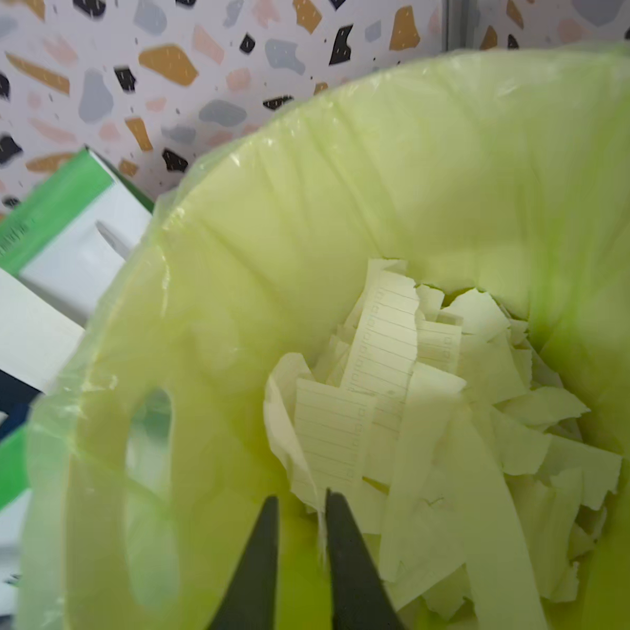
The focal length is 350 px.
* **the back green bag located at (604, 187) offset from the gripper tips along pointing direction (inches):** 3.4
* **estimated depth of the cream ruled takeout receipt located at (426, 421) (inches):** 9.6
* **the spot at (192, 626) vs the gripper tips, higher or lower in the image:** lower
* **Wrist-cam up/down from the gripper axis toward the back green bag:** up
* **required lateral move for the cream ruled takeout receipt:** right
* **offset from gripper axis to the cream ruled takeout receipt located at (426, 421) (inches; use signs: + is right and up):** [3.2, -3.3]
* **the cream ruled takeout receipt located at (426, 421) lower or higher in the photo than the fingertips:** higher
